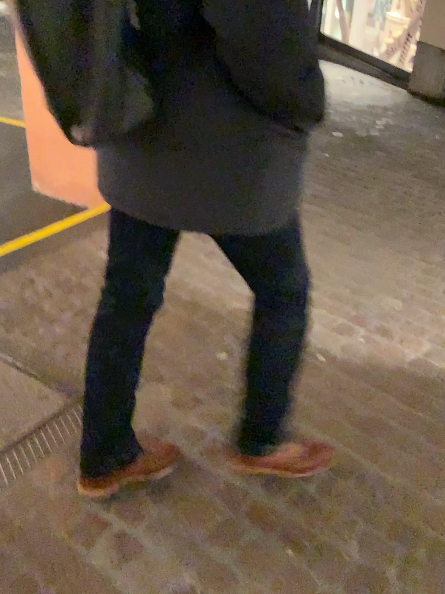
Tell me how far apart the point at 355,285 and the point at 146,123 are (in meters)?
1.85

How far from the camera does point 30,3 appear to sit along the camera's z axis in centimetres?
96

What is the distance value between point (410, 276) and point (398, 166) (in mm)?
1668

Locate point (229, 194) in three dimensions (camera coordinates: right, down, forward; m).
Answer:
(0.01, -0.19, 1.17)

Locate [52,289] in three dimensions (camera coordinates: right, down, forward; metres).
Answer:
(-0.67, -0.03, 2.53)

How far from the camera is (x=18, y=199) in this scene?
358 cm

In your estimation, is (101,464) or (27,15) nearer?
(27,15)

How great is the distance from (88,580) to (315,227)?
2258 mm

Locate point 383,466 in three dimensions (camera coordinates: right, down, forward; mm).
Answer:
(452, 478, 1852)

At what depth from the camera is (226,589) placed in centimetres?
146

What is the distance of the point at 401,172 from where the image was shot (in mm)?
4262

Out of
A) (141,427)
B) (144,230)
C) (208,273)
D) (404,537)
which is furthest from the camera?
(208,273)

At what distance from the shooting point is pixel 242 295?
2307 millimetres

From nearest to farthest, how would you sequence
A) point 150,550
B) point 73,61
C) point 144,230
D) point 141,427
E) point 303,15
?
point 303,15, point 73,61, point 144,230, point 150,550, point 141,427

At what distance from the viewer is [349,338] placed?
2422 mm

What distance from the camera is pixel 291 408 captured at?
2035 mm

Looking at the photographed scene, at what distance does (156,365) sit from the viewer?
7.14 feet

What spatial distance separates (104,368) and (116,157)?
58cm

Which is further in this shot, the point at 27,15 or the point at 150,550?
the point at 150,550

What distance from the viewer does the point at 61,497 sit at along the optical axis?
164 cm

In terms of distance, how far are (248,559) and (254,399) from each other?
0.37 meters

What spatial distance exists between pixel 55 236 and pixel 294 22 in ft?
7.10

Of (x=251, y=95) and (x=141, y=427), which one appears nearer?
(x=251, y=95)
